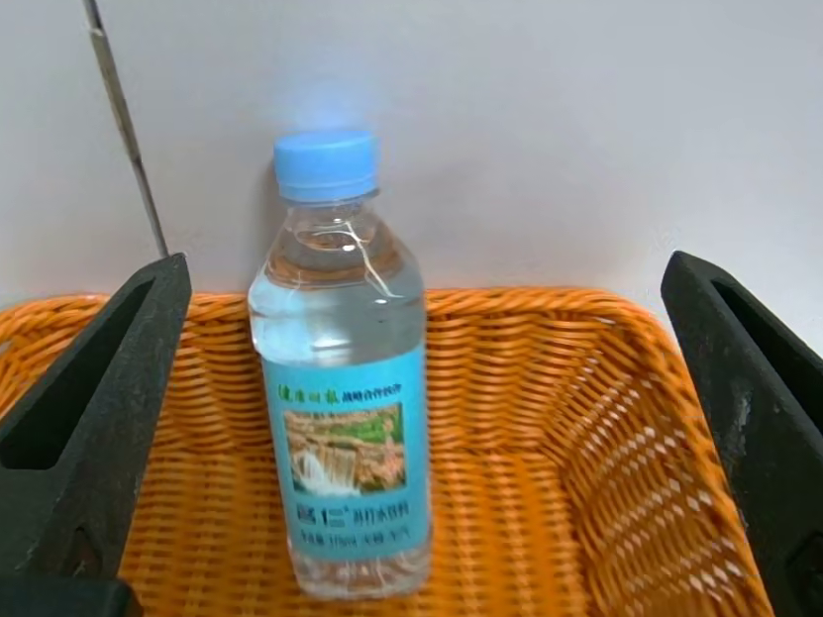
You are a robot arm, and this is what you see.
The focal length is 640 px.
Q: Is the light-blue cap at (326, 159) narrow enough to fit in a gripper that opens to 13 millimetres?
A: no
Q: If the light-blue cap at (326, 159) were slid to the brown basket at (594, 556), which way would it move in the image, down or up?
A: down
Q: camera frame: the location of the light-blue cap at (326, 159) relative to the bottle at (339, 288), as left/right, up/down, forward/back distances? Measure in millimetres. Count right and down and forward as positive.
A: -5, -44, 3
